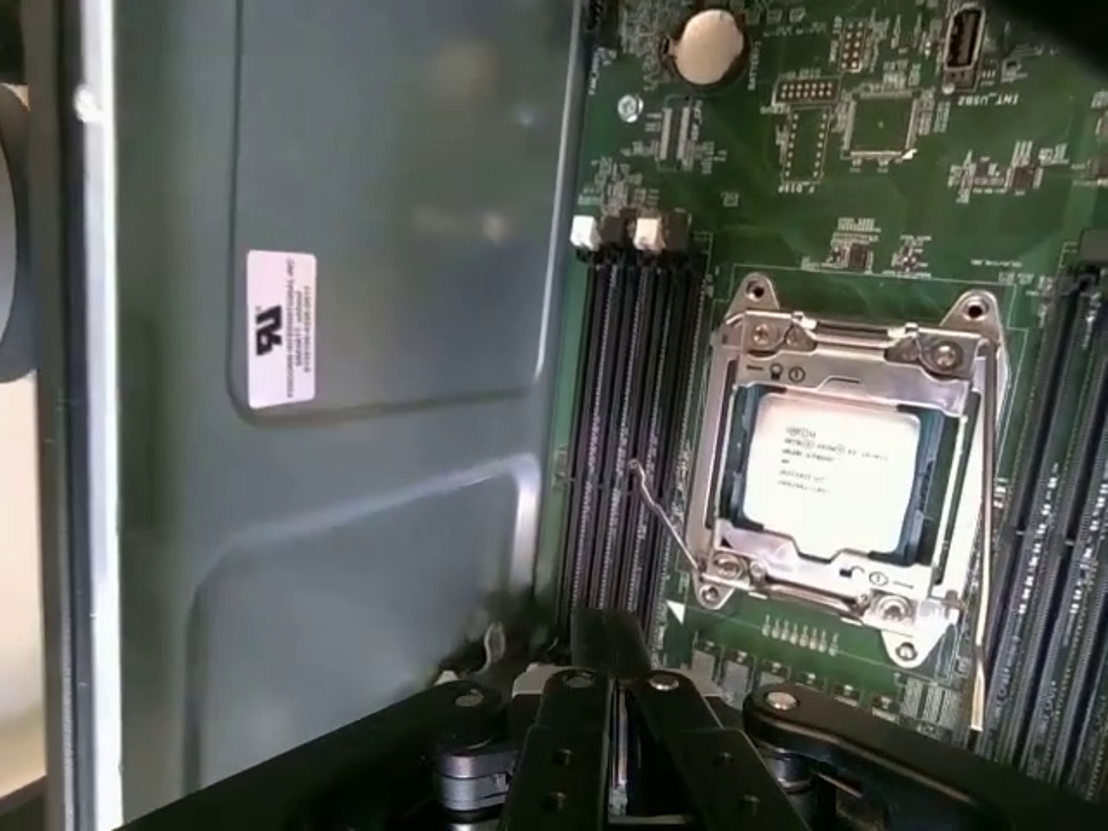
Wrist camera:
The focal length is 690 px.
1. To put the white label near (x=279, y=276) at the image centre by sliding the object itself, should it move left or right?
right
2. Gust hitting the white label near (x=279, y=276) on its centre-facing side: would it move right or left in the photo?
left
